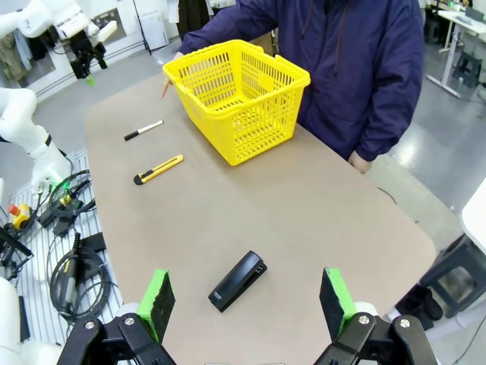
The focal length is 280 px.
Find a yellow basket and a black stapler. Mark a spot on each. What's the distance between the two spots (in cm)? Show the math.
Yellow basket: at (240, 94), depth ≈ 86.3 cm
Black stapler: at (250, 268), depth ≈ 45.4 cm
Offset across the image ≈ 44.0 cm
Depth offset = 86.3 − 45.4 = 40.9 cm
Total distance = √(offset across the image² + depth offset²) = √(44.0² + 40.9²) = 60.1 cm
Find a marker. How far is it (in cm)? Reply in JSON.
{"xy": [140, 131], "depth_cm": 82.7}
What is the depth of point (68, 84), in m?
3.396
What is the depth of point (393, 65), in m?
0.505
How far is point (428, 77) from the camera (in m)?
2.553
